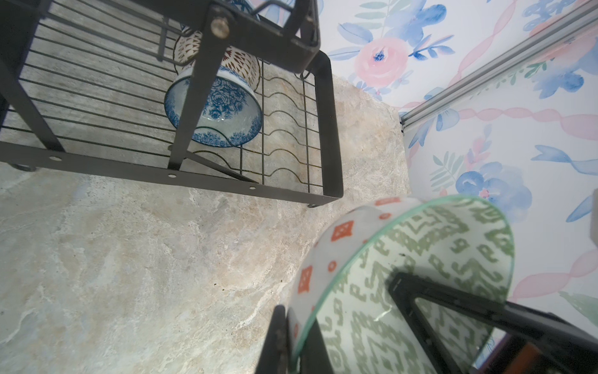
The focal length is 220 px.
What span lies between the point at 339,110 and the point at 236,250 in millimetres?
395

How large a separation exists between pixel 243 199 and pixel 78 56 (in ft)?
0.884

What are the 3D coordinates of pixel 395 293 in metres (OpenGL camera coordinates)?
(0.060, -0.062, -0.133)

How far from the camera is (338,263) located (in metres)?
0.068

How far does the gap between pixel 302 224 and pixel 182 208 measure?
0.648 ft

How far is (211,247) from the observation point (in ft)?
0.971

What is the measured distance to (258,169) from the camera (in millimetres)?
352

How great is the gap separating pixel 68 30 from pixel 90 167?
194 mm

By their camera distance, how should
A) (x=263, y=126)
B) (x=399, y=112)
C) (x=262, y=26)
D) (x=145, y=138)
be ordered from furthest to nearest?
(x=399, y=112) → (x=263, y=126) → (x=145, y=138) → (x=262, y=26)

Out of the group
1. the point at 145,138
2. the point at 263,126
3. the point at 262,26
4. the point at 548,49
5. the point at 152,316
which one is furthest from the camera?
the point at 548,49

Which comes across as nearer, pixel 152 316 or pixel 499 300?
pixel 499 300

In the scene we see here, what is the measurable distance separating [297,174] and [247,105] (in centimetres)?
14.1

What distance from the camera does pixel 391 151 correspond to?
2.028ft

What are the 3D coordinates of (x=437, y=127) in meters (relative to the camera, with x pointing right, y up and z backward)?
(0.419, 0.167, -0.670)

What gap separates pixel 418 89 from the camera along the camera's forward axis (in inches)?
25.17

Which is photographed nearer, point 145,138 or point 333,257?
point 333,257

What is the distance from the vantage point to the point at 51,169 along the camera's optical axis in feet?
0.705

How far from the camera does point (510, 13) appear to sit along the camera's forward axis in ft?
1.520

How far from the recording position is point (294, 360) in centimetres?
6.4

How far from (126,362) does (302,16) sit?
33.5cm

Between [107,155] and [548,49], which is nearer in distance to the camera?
[107,155]

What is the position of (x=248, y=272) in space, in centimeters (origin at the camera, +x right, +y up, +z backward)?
(-7.6, -11.9, -31.5)

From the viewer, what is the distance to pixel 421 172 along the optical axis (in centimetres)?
68.7
